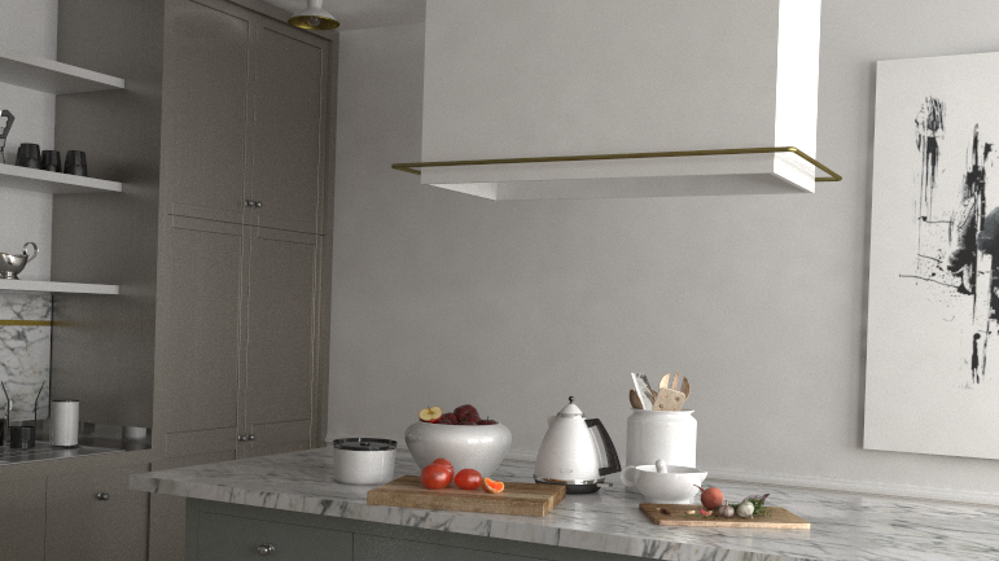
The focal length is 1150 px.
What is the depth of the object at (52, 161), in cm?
403.7
